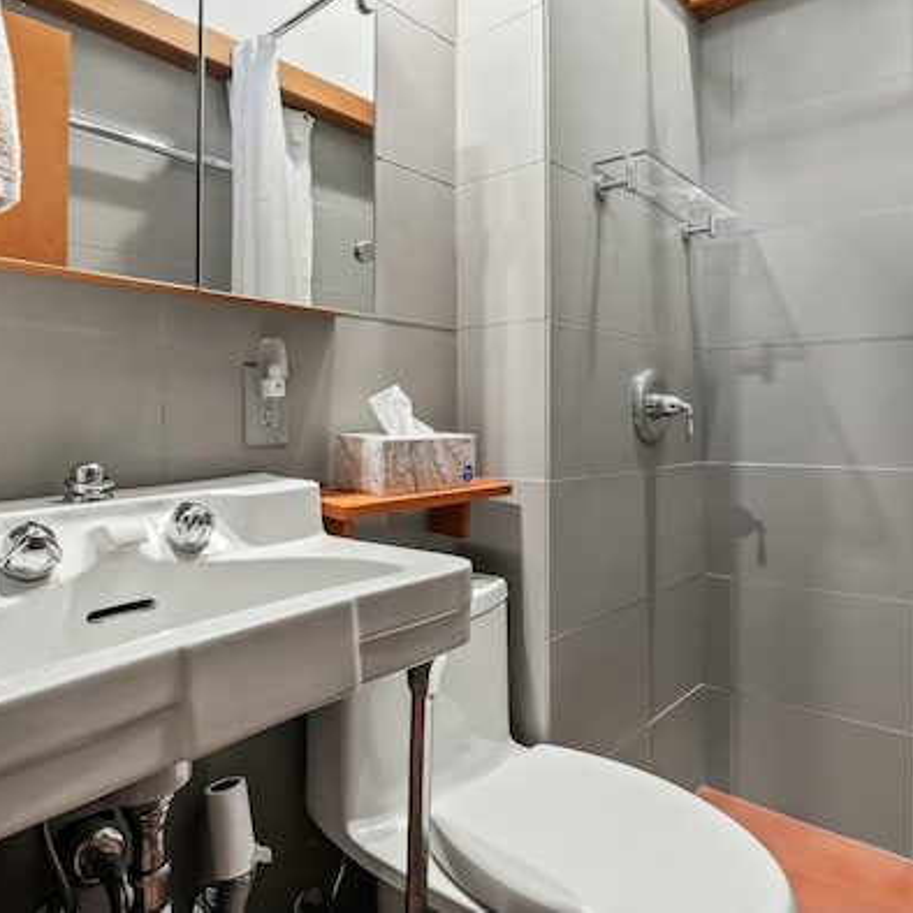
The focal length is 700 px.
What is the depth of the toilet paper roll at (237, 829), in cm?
92.5
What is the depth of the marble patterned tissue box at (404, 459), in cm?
118.9
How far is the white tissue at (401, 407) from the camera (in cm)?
125.5
